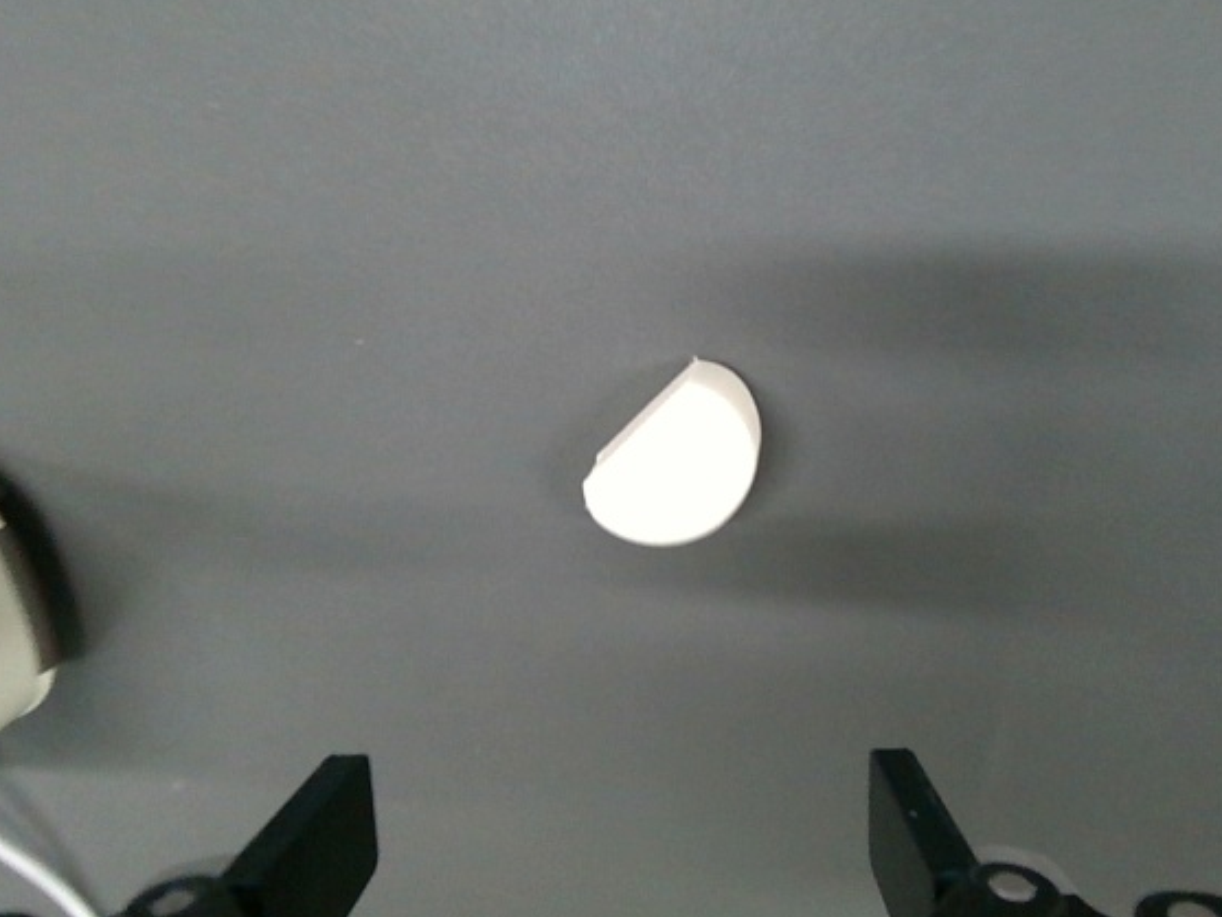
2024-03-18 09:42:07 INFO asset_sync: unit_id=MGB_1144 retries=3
Please tell me how long the object located at [672, 457] is.
2.5 inches.
Could a parallel gripper set to 0.8 inches close around the object located at [672, 457]?
No.
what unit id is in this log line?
The unit id is MGB_1144.
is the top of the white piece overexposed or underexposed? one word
Overexposed
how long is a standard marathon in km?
A standard marathon is about 42.2 km long.
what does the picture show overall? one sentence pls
A white D-shaped piece lies on a grey surface in front of two black gripper fingers, with part of a pale and dark object and a white cable at the left edge.
Say the depth of the object located at [672, 457].
10.6 inches.
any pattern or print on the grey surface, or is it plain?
It's plain grey with no print, just some soft shadows and a few tiny specks.
